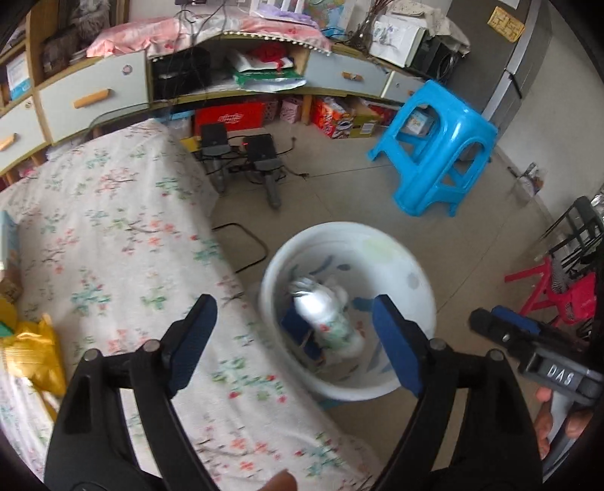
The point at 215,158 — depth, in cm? Approximately 61.6 cm.
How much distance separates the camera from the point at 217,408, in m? 0.123 m from the camera.
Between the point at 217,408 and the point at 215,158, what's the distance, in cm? About 62.5 cm apart.
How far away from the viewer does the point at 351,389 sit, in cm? About 16.1 cm from the camera.
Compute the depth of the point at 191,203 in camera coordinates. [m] The depth is 0.224 m.
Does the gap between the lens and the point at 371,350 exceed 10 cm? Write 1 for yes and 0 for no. 1
